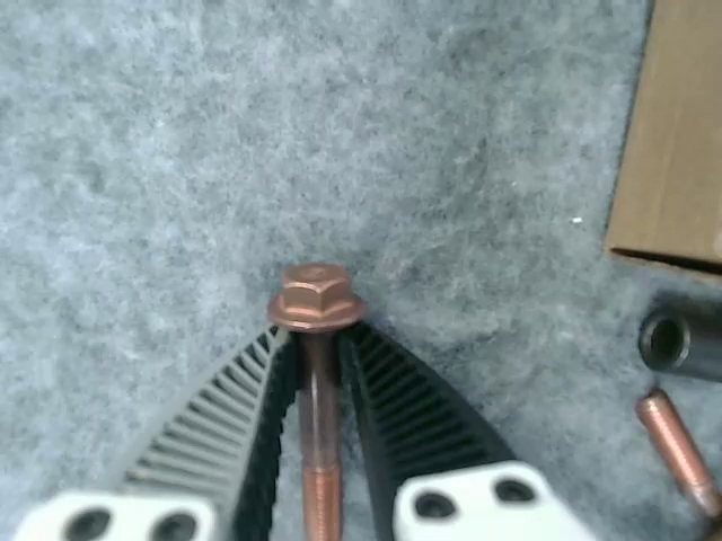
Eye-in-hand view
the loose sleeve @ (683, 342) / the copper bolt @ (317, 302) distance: 93 mm
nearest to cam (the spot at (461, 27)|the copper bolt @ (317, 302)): the copper bolt @ (317, 302)
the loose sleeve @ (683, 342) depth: 127 mm
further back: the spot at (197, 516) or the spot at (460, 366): the spot at (460, 366)
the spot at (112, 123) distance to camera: 118 mm
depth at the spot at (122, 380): 122 mm
